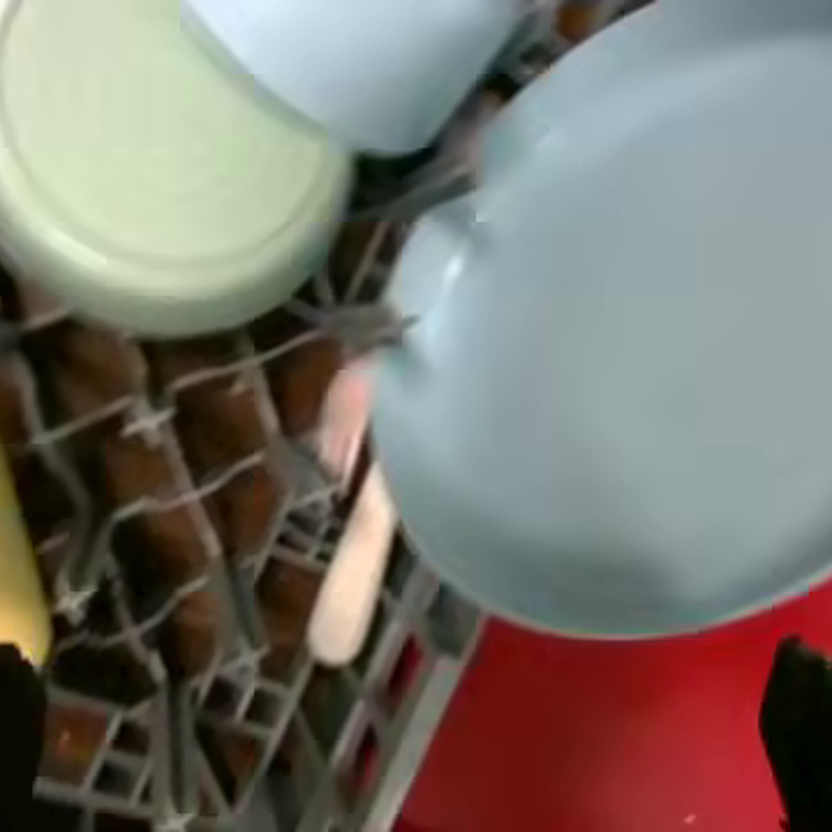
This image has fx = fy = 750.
Please report the distance between the fingertips and the white utensil handle at pixel (x=343, y=613). 18.8 centimetres
Up-down offset from the TCP line to the pale blue plate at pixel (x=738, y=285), per the wrist camera? 1.6 centimetres up
Robot, how far up or down in your own frame do you need to shift to line up with the light green bowl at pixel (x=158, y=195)? 3.9 centimetres up
How far across, left or right, is the light green bowl from the jaws? 6.2 centimetres left
lateral delta fingertips to the pale blue plate 9.0 centimetres right
If the gripper moves 20 centimetres in the direction it points, is it still short of the light green bowl, or not? Yes or no? no
How far is the pale blue plate in front of your fingers, counting only the gripper's forward direction? 12.5 centimetres
